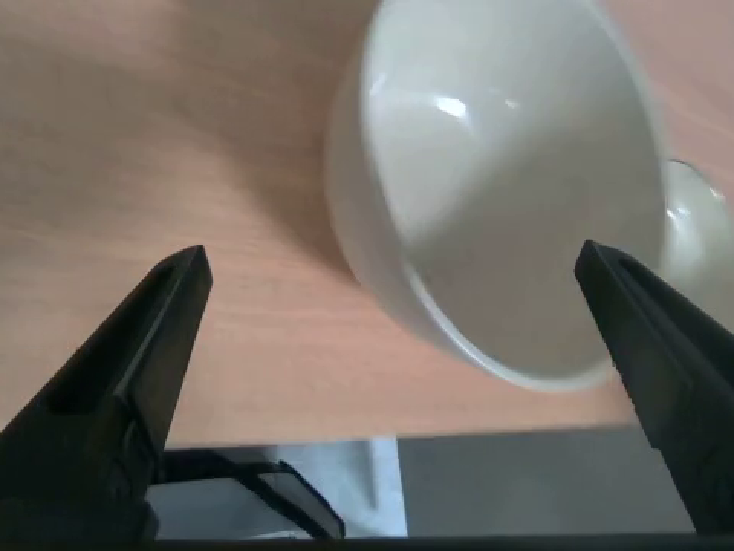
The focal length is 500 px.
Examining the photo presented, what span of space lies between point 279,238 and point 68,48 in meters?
0.083

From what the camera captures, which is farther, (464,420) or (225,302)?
(464,420)

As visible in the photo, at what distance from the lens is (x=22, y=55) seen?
0.136m

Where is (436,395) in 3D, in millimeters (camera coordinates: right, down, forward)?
(28, 49, 203)

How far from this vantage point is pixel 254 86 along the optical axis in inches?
6.87

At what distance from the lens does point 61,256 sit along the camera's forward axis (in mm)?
135

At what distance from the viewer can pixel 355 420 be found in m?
0.181

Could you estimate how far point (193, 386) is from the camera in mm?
151

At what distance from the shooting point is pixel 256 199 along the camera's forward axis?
17.0 cm

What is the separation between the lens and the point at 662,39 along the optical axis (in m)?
0.362

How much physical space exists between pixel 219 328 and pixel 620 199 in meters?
0.153

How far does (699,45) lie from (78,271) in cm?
47.2

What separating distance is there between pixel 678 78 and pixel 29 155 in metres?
0.412

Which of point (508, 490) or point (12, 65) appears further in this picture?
point (508, 490)

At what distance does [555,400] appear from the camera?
0.247m

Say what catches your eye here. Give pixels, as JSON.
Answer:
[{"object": "deep bowl", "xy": [499, 199]}]

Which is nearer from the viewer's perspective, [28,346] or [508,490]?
[28,346]

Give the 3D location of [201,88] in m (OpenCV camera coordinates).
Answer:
(-0.055, -0.062, 0.164)
